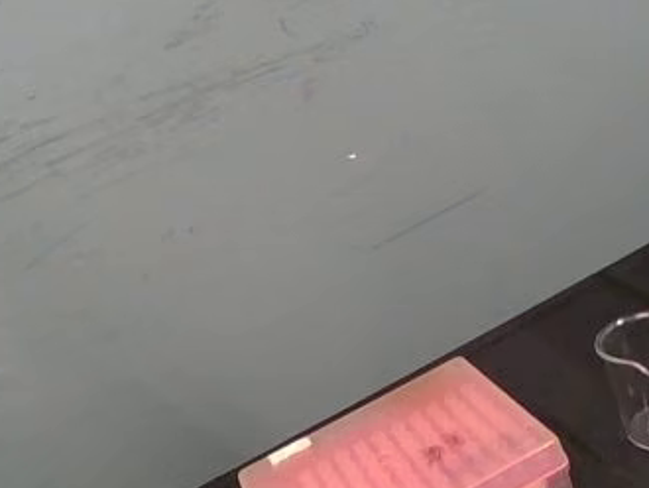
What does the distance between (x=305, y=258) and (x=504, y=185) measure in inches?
7.88

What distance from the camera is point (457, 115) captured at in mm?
698

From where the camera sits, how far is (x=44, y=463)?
67.0 centimetres

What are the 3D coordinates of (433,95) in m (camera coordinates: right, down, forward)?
(0.095, -0.129, 0.687)

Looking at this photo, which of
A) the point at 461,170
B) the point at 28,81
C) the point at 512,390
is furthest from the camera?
the point at 461,170

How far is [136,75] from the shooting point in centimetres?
60.8

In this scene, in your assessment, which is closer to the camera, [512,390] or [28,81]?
[512,390]

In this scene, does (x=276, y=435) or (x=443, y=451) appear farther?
(x=276, y=435)

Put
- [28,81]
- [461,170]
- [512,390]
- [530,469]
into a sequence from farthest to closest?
[461,170], [28,81], [512,390], [530,469]

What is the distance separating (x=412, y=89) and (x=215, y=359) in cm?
29.2

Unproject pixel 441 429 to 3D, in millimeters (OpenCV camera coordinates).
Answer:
(48, 77, 320)

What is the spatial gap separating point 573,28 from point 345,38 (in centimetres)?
21.8

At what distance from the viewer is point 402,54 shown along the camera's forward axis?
2.194 feet

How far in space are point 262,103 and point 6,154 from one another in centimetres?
20.2

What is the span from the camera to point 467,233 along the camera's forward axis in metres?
0.73

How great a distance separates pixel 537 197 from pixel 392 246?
15.2 centimetres

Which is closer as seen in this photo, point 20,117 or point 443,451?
point 443,451

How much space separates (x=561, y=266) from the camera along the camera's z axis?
2.533 feet

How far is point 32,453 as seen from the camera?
2.180ft

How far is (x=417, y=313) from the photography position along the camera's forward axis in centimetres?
74.0

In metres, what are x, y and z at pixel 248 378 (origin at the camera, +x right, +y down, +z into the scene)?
(-0.069, 0.123, 0.706)

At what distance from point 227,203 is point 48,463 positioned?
276 millimetres

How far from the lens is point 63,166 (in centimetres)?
60.8
